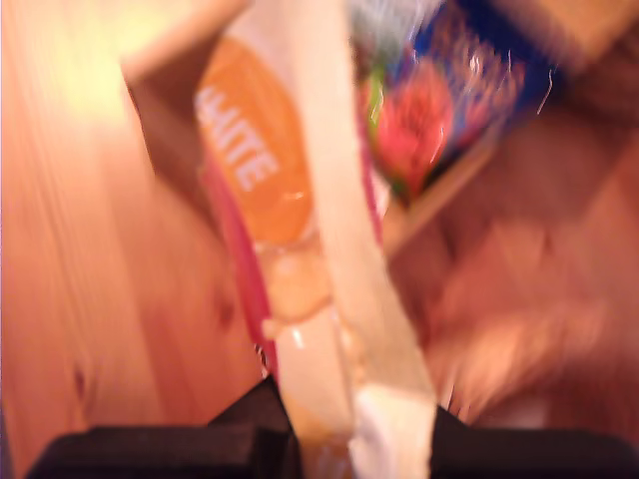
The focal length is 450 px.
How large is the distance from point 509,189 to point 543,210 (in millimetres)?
35

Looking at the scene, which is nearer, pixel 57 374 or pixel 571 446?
pixel 571 446

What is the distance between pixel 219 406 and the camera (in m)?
0.30

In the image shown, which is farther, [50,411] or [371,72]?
[371,72]

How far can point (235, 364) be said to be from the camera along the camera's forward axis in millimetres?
311

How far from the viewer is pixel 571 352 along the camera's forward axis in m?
0.36

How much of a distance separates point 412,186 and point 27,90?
0.979 feet

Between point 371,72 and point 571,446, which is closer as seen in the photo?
point 571,446

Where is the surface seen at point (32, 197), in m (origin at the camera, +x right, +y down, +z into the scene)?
(-0.206, -0.031, 0.317)

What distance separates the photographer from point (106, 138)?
0.34m

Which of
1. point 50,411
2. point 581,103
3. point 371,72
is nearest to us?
point 50,411

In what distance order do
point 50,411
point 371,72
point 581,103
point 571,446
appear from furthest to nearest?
1. point 581,103
2. point 371,72
3. point 50,411
4. point 571,446

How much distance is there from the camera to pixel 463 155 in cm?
32.4

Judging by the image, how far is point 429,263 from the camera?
360 millimetres

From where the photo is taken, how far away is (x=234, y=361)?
31.1 centimetres

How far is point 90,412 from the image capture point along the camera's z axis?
28.7cm

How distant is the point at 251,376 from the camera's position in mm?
311

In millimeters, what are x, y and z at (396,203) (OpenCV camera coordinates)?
(56, -31, 362)

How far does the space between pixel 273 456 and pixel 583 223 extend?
410 millimetres

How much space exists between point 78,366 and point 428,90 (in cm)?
30.9

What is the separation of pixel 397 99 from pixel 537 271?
0.18 meters

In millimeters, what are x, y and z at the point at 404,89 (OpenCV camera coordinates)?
(60, -117, 346)

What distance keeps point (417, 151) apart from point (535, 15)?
4.50 inches
